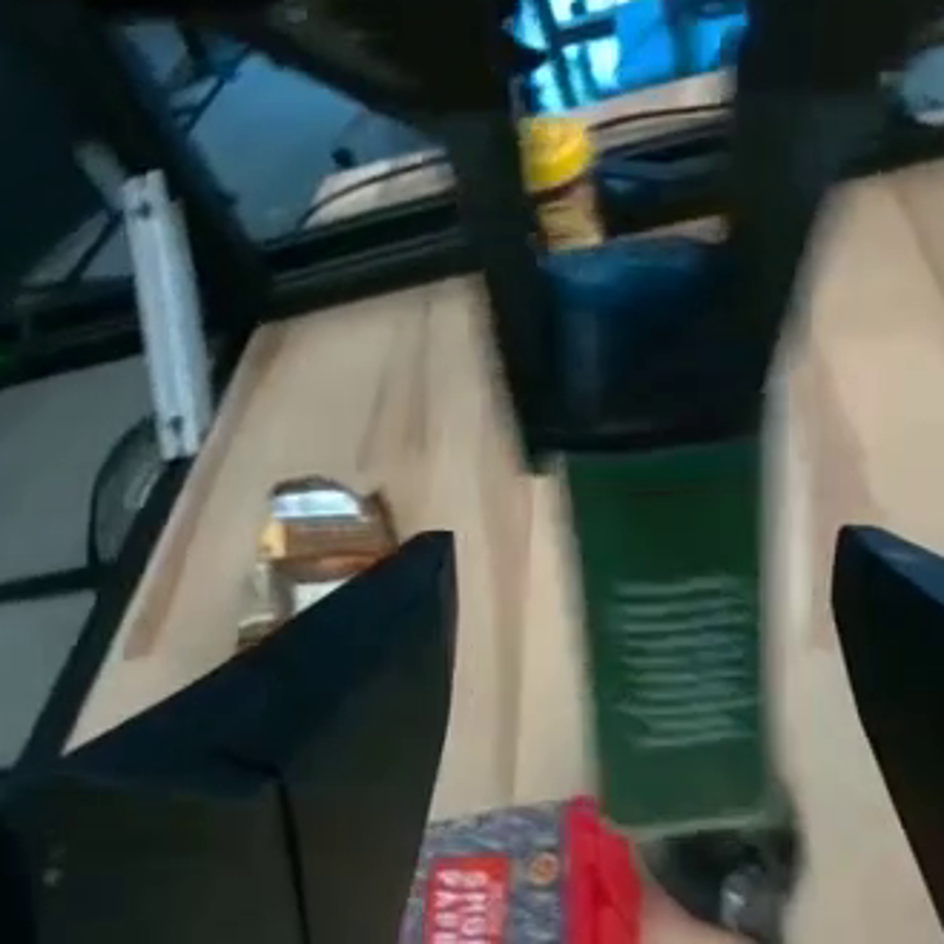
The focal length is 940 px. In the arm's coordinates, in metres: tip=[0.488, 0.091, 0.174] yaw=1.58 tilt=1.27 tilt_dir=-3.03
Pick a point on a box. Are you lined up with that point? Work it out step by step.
Box: pixel (675, 626)
Where the gripper would land if it went straight down: (733, 736)
Error right in the picture ≈ -0.003 m
Error up in the picture ≈ 0.007 m
Picture right, in the arm's axes = (cos(yaw), sin(yaw)) = (cos(1.58), sin(1.58)) = (-0.009, 1.000)
Picture up, in the arm's axes = (-sin(yaw), cos(yaw)) = (-1.000, -0.009)
Move = error right × picture right + error up × picture up = -0.003 × (-0.009, 1.000) + 0.007 × (-1.000, -0.009) = (-0.007, -0.003) m
Target = tip + move = (0.488, 0.091) + (-0.007, -0.003) = (0.481, 0.088) m
Length of the move = √((-0.007)² + (-0.003)²) = 0.008 m
Lined up (within 0.02 m)? 0.008 < 0.02, so yes
